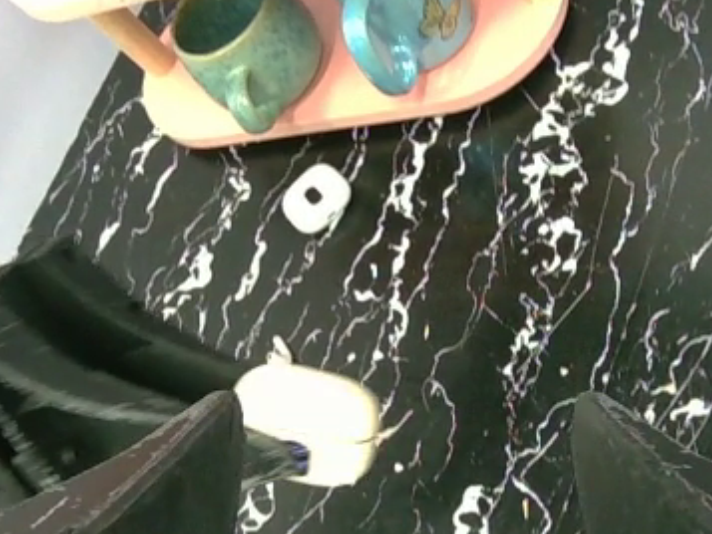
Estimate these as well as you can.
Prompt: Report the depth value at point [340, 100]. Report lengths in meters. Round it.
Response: 0.63 meters, roughly.

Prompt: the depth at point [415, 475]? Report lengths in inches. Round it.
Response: 20 inches from the camera.

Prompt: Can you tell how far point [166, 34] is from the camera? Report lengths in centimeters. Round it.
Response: The camera is 76 centimeters from point [166, 34].

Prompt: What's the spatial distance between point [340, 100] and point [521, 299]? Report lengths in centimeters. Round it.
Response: 23 centimeters or so.

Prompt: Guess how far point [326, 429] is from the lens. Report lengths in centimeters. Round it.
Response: That's 27 centimeters.

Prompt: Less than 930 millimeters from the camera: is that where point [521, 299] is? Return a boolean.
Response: True

